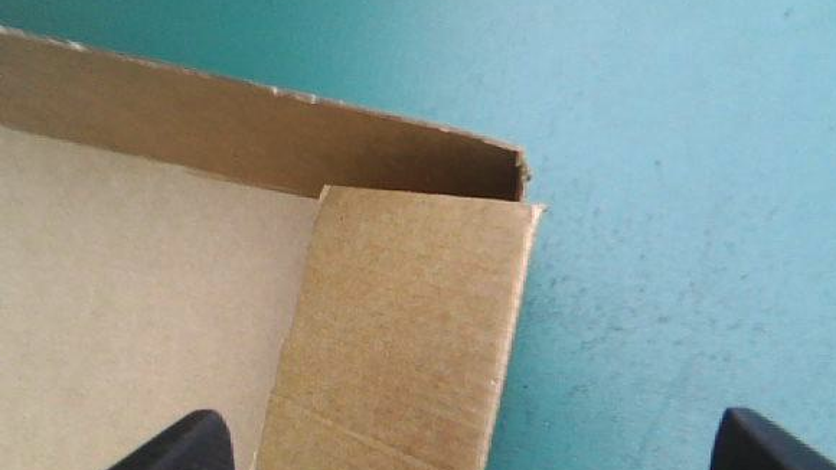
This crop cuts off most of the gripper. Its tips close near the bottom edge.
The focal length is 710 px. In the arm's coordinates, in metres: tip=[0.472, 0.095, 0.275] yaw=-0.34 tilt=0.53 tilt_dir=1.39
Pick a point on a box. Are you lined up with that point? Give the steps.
Box: at (203, 251)
Going straight down, the gripper lands at: (500, 414)
Error right in the image ≈ -0.139 m
Error up in the image ≈ 0.071 m
Image right, in the arm's axes = (cos(yaw), sin(yaw)) = (cos(-0.34), sin(-0.34)) = (0.943, -0.333)
Image up, in the arm's axes = (-sin(yaw), cos(yaw)) = (0.333, 0.943)
Move = error right * image right + error up * image up = -0.139 * (0.943, -0.333) + 0.071 * (0.333, 0.943) = (-0.107, 0.113) m
New position = tip + move = (0.472, 0.095) + (-0.107, 0.113) = (0.365, 0.208) m
Distance to move = sqrt((-0.107)^2 + 0.113^2) = 0.156 m
Lined up (within 0.02 m)? 0.156 >= 0.02, so no
